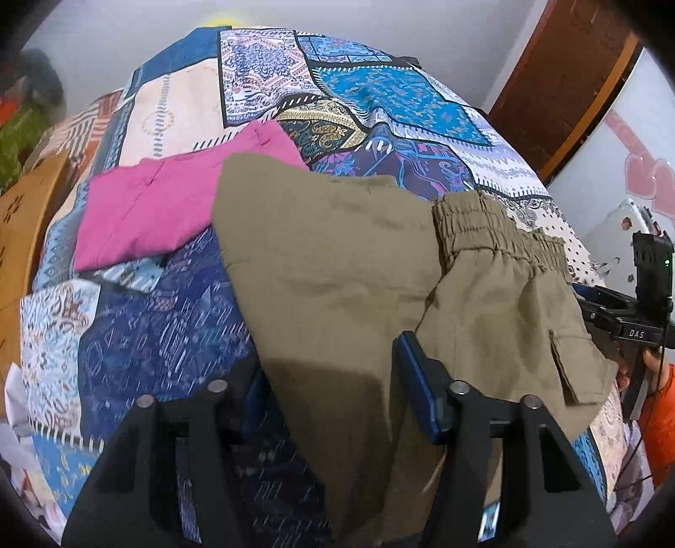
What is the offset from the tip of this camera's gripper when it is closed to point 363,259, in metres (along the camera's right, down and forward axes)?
(0.012, -0.041, 0.002)

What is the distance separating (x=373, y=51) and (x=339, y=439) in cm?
67.4

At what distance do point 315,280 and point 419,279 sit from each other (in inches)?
2.29

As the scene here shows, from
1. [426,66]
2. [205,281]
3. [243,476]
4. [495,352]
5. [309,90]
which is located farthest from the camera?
[426,66]

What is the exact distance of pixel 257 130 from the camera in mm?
266

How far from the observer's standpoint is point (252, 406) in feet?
0.243

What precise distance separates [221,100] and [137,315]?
34.6 cm

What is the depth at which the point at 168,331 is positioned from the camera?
0.131m

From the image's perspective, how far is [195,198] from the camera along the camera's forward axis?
21.3 centimetres

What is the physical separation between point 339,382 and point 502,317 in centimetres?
9.7

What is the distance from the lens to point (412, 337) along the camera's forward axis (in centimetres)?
10.2

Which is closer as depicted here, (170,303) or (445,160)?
(170,303)

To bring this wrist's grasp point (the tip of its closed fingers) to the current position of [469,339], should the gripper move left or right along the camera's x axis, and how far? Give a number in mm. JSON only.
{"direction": "right", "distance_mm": 67}

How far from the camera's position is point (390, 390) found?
3.93 inches

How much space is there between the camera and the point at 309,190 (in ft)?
0.472

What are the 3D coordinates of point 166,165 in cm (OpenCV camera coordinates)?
(-21.8, -13.4, 25.5)

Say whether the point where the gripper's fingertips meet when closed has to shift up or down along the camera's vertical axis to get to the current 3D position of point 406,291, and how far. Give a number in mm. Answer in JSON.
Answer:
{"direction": "up", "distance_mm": 24}

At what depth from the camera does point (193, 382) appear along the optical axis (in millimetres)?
108

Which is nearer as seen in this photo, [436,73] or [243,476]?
[243,476]

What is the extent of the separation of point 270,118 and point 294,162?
0.143 m

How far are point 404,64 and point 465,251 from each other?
0.535 metres

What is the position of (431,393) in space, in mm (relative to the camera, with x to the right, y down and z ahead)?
(29, 38, 72)

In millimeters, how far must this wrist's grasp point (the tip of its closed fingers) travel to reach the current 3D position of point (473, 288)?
80

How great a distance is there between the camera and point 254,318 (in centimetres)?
10.6

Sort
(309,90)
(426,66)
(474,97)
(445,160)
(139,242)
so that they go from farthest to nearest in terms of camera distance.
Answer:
(474,97)
(426,66)
(309,90)
(445,160)
(139,242)

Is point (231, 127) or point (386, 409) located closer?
point (386, 409)

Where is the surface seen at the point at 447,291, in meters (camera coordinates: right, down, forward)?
(0.058, 0.010, 0.131)
